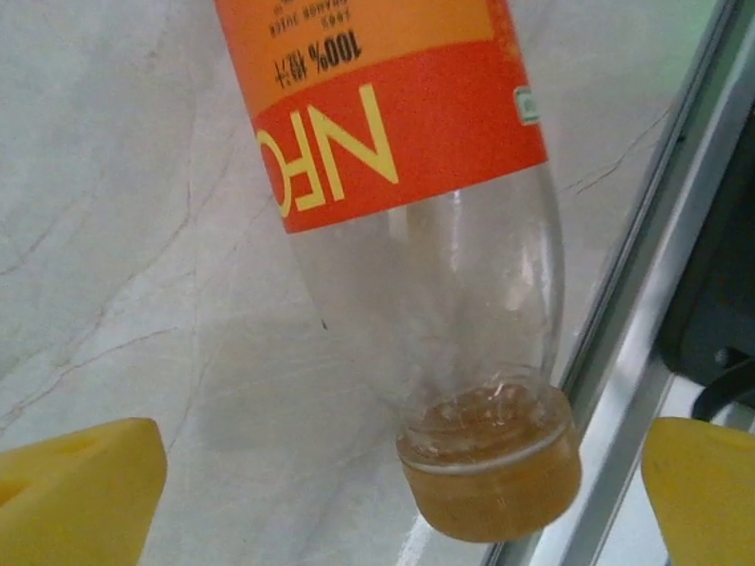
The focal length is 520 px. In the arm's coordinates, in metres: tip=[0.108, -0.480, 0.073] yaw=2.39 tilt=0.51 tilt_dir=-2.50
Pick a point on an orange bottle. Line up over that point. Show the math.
Orange bottle: pixel (392, 101)
Going straight down, the gripper lands at: (384, 388)
Error right in the image ≈ -0.003 m
Error up in the image ≈ 0.057 m
Image right, in the arm's axes = (cos(yaw), sin(yaw)) = (cos(2.39), sin(2.39)) = (-0.731, 0.683)
Image up, in the arm's axes = (-sin(yaw), cos(yaw)) = (-0.683, -0.731)
Move = error right * image right + error up * image up = -0.003 * (-0.731, 0.683) + 0.057 * (-0.683, -0.731) = (-0.037, -0.044) m
Goal = tip + move = (0.108, -0.480) + (-0.037, -0.044) = (0.071, -0.524) m
Distance to move = sqrt((-0.037)^2 + (-0.044)^2) = 0.057 m
Lined up before the move (within 0.02 m)? 0.057 >= 0.02, so no
